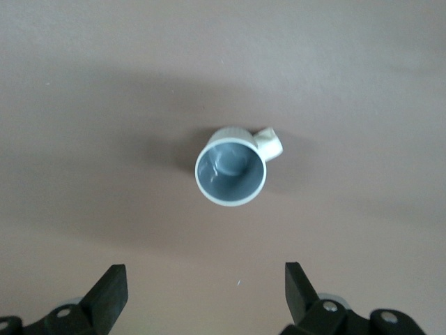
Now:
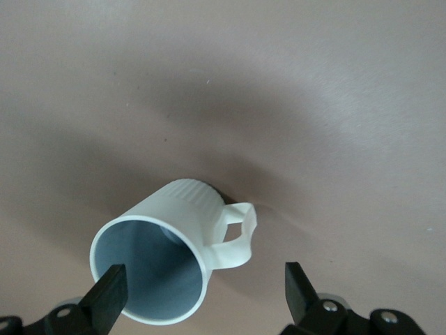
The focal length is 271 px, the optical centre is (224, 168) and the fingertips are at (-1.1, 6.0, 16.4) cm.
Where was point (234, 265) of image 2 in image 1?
[275, 155]
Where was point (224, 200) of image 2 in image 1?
[251, 133]
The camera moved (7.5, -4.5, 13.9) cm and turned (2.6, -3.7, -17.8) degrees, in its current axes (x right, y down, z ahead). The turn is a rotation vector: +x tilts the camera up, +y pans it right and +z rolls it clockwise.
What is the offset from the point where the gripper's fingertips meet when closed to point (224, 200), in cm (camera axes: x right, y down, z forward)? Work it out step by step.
Match in image 1: (251, 133)
Lens distortion: small
Corrected for the turn = (251, 133) rotated by (-2.6, 3.7, 17.8) degrees = (276, 158)
Shift in x = 276 - 224 = 52 px
Pixels from centre = 276 - 224 = 52 px
Depth = (focal length · move right - pixels from centre · move ahead) / shift = (271 · 7.5 - 52 · 13.9) / 52 = (2032.5 - 722.8) / 52 = 1309.7 / 52 = 25.2 cm
Right of the camera = (x - centre x) · depth / focal length = (224 - 224) · 25.2 / 271 = 0.0 cm
Down from the camera = (y - centre y) · depth / focal length = (200 - 168) · 25.2 / 271 = 3.0 cm
Offset = (right, down, depth) - fingertips = (0.0, 3.0, 25.2) - (-1.1, 6.0, 16.4) = (1.1, -3.0, 8.8) cm
Is that point where the fingertips would close? no
